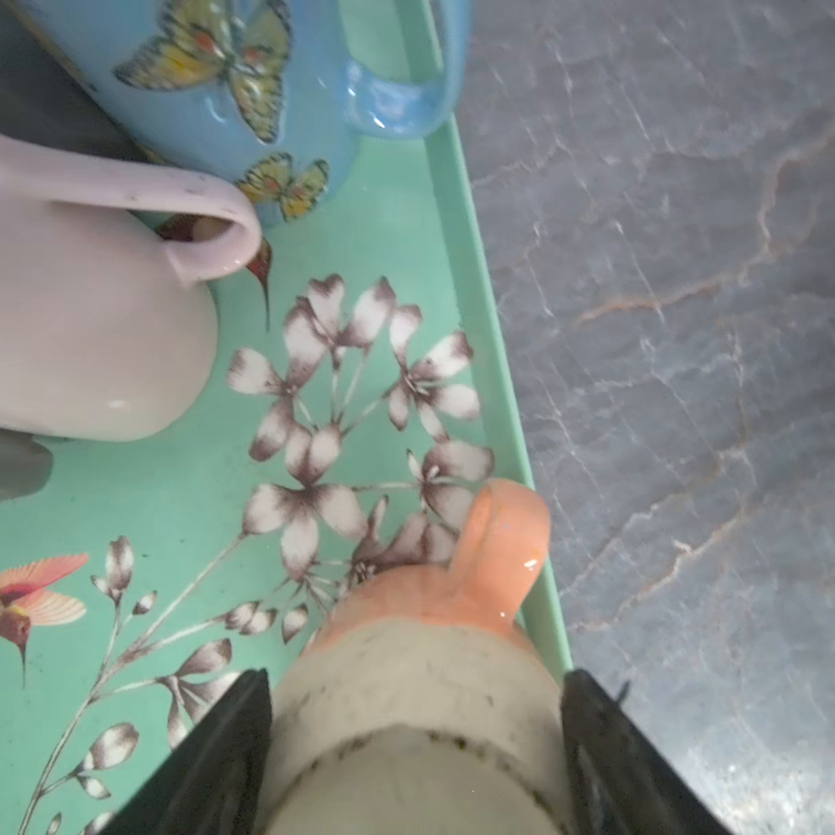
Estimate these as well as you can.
The correct sideways move for the gripper to line up with the blue butterfly mug near (245, 86) is to the left.
Gripper direction (vertical, image) to get closer to the blue butterfly mug near (245, 86): up.
